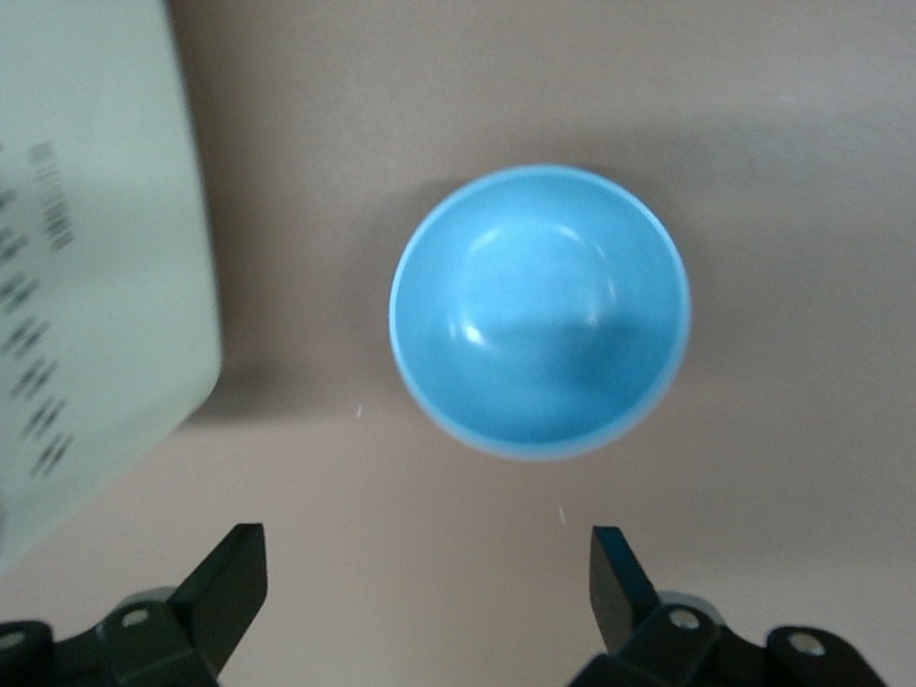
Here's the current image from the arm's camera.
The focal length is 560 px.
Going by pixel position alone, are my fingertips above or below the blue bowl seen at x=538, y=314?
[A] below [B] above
[A] below
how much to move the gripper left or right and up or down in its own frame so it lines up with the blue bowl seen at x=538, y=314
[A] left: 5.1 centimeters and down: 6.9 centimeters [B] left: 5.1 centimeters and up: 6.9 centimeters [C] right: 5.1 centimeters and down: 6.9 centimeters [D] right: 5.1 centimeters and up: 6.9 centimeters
[D] right: 5.1 centimeters and up: 6.9 centimeters
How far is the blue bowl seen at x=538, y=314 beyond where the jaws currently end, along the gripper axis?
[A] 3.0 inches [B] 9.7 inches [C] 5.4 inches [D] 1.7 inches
[C] 5.4 inches
